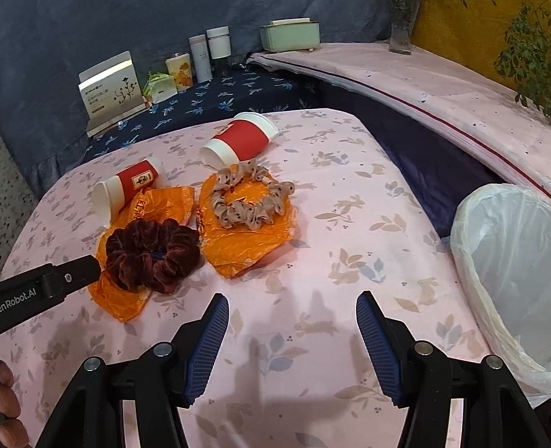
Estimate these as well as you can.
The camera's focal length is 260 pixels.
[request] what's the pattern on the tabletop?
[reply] It's a pale surface with scattered grey and brownish speckles and blotches, like granite or terrazzo.
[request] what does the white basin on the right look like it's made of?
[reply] smooth white plastic
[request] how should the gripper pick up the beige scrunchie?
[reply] Pinch a bunched part of the fabric gently and lift straight up so the cloth underneath stays put.
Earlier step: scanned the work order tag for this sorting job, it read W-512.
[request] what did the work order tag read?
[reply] W-512
[request] Can you see whether the dark red scrunchie at <151, 254> or the spot at <219, 48> is farther from the camera?
[reply] the spot at <219, 48>
